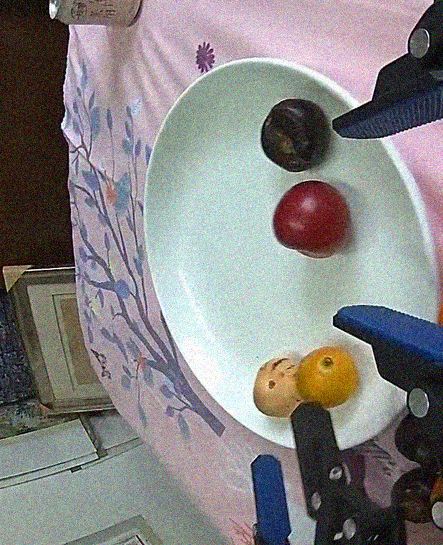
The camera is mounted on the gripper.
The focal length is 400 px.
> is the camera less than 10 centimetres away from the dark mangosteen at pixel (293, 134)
No
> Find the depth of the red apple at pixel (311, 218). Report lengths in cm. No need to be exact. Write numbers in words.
Nineteen centimetres
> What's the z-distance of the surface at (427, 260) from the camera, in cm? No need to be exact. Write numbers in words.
Fifteen centimetres
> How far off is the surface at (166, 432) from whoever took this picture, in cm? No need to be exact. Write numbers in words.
Fifty-three centimetres
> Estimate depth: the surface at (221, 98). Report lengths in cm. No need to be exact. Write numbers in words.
Twenty-five centimetres
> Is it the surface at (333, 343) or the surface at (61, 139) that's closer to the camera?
The surface at (333, 343)
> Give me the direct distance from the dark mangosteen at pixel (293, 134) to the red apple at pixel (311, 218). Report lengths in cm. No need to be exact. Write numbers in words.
Five centimetres
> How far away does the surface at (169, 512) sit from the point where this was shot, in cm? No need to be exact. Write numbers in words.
One hundred twenty-five centimetres
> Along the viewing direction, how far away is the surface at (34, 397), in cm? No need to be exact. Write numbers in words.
One hundred fifty-six centimetres
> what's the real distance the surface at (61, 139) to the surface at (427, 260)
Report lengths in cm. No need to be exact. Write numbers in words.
One hundred sixteen centimetres
